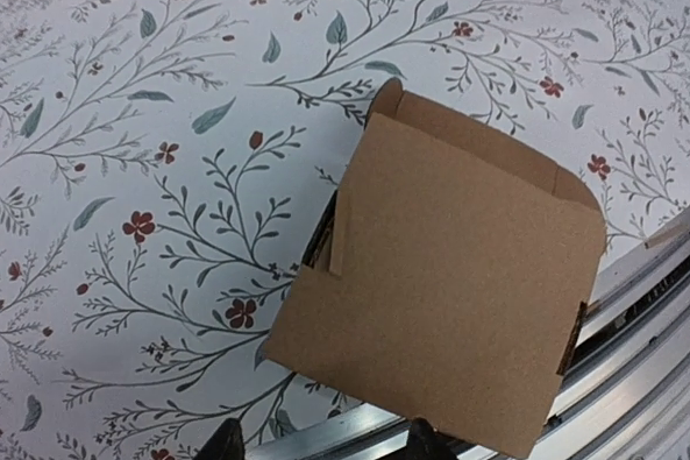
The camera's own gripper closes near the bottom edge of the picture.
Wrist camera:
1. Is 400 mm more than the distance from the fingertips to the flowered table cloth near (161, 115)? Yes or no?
Yes
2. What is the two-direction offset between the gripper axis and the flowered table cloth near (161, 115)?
103 mm left and 59 mm up
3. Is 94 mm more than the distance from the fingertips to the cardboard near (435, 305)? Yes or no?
Yes
